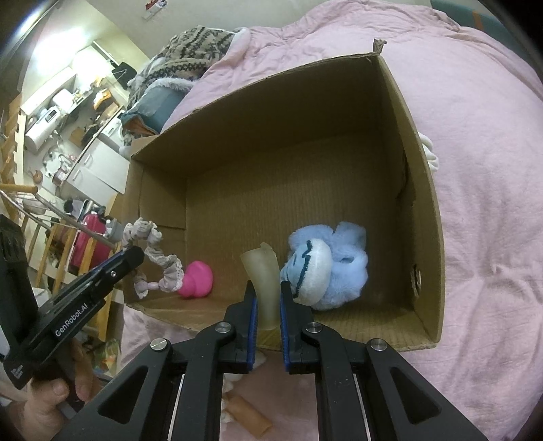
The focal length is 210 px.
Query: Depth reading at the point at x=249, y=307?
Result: It's about 9.6 centimeters away.
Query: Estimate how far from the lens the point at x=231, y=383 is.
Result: Looks like 17.5 centimeters.
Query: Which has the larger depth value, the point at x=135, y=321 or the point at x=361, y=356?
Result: the point at x=135, y=321
